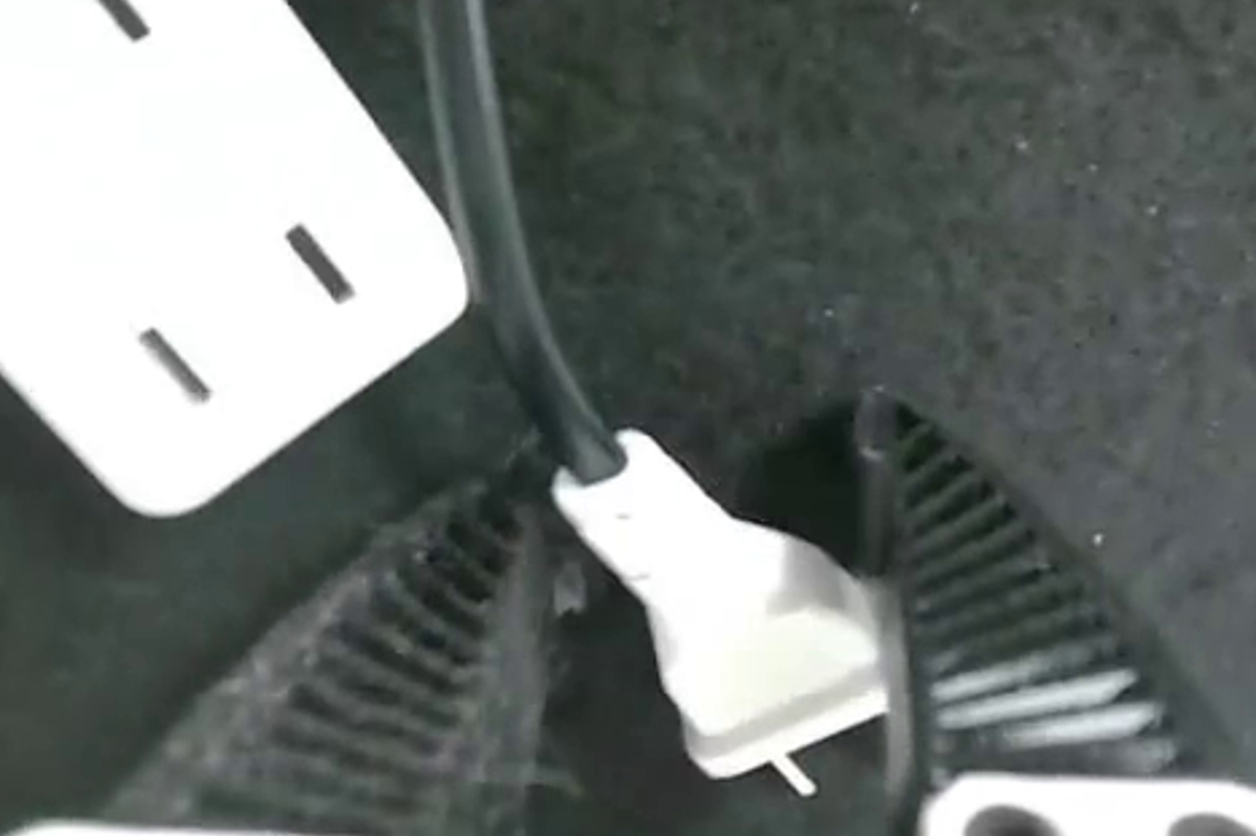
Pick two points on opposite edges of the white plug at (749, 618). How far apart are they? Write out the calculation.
Physical span ≈ 3.1 cm
Edge pixels: (659, 448), (814, 740)
Span in the image = √((814 − 659)² + (740 − 448)²) = 331 px
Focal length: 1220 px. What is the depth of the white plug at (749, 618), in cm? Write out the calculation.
Depth = focal length × physical span ÷ span in the image = 1220 × 3.1 ÷ 331 = 11.4 cm
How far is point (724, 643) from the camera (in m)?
0.110
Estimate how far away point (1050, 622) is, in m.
0.098
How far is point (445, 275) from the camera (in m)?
0.091
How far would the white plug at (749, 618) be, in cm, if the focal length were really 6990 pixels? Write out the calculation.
Depth = focal length × physical span ÷ span in the image = 6990 × 3.1 ÷ 331 = 65.5 cm
